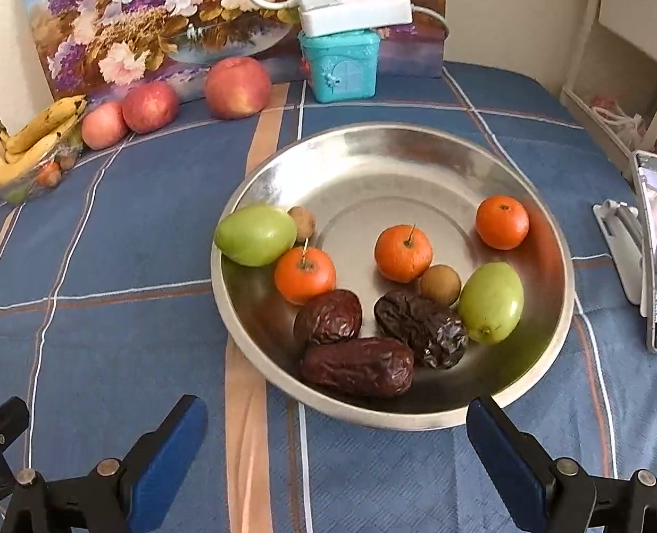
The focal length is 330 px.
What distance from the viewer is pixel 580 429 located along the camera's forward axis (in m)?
0.14

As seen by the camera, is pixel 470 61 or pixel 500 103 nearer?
pixel 500 103

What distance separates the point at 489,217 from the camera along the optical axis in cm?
20.2

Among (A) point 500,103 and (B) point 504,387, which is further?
(A) point 500,103

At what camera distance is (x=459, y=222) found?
0.765ft

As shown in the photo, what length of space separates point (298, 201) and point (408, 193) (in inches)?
3.41

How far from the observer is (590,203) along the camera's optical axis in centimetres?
24.3

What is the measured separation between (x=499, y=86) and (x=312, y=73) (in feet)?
0.91

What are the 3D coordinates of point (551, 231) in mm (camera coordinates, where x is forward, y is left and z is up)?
(187, -153, 29)

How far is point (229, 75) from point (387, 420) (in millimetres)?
346

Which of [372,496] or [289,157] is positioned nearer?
[372,496]

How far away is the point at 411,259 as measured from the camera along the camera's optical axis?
186 mm

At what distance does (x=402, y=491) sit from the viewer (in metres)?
0.14

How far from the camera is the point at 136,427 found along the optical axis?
164 millimetres

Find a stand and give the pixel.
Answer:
[623, 247]

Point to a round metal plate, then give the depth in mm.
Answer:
[442, 166], 252 mm

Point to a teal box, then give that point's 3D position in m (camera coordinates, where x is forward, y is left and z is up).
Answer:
[341, 66], at (0.306, -0.013, 0.218)

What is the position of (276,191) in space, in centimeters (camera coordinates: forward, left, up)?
(24.0, 3.9, 5.7)

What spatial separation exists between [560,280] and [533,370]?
0.222ft

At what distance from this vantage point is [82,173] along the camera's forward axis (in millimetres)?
332
